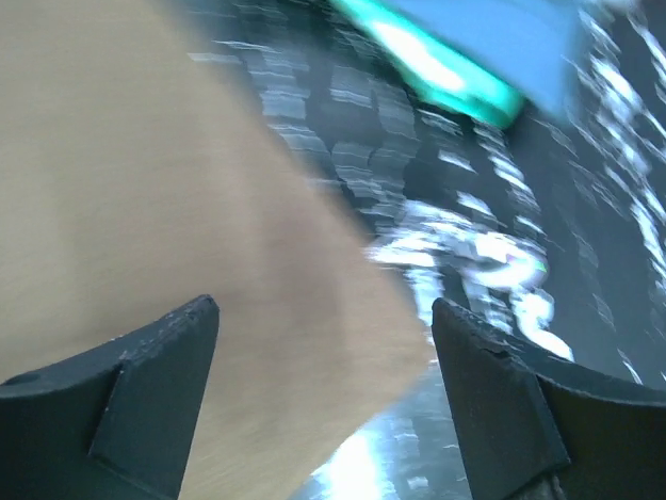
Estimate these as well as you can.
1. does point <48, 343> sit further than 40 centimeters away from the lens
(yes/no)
No
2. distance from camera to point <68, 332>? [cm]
23.9 centimeters
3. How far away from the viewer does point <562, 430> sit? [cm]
6.5 centimeters
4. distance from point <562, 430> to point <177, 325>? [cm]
9.1 centimeters
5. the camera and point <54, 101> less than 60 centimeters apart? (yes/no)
Yes
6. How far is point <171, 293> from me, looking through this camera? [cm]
25.2 centimeters
